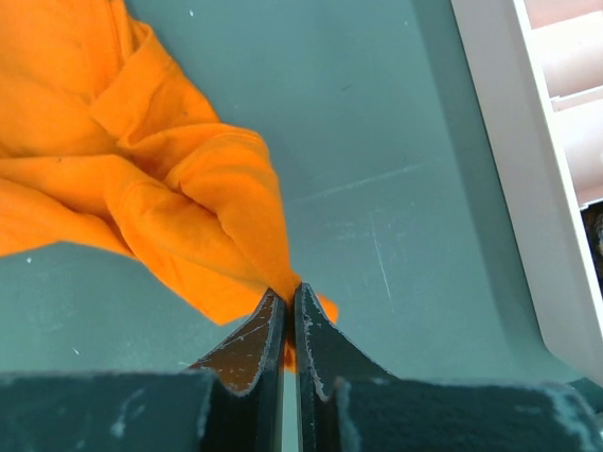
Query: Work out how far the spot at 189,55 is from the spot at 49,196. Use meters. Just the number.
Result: 0.132
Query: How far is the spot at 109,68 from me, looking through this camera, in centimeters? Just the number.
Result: 28.0
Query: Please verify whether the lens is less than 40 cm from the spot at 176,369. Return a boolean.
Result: True
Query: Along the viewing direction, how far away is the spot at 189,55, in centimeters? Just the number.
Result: 28.9
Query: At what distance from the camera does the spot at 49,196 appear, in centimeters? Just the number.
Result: 26.4
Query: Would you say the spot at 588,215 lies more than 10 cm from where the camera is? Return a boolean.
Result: True
